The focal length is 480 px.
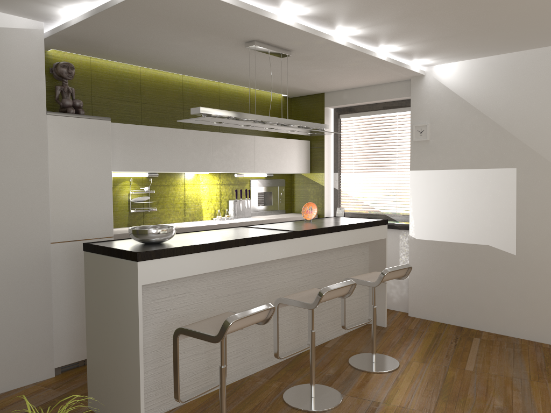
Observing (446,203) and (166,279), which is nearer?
(166,279)

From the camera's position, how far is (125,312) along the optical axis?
113 inches

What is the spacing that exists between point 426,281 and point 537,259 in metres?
1.14

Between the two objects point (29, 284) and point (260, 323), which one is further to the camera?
point (29, 284)

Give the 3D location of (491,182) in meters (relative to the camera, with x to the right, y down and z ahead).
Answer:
(2.15, -0.24, 4.74)

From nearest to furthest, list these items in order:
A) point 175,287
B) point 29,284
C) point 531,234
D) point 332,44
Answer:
point 175,287
point 29,284
point 332,44
point 531,234

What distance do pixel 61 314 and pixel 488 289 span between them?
3978 millimetres

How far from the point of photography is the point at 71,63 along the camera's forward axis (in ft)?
13.4

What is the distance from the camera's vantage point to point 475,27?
3.80 m

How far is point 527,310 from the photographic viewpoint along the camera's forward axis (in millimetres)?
4572

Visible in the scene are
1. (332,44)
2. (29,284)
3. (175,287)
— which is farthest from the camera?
(332,44)

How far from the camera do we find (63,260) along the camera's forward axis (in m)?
3.80

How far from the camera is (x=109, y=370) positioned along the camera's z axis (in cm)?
304

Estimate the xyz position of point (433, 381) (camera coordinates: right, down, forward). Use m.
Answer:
(1.21, 1.34, 3.66)

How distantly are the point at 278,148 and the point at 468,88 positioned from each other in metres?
2.24

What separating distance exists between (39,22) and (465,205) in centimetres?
420

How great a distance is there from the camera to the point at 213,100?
5.51m

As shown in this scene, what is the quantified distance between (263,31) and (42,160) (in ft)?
6.40

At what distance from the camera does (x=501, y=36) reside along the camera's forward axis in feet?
13.2

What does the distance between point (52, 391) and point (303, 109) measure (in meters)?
4.41

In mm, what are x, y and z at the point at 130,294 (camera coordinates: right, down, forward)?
(-861, 522, 2832)

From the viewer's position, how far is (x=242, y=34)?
12.0 ft
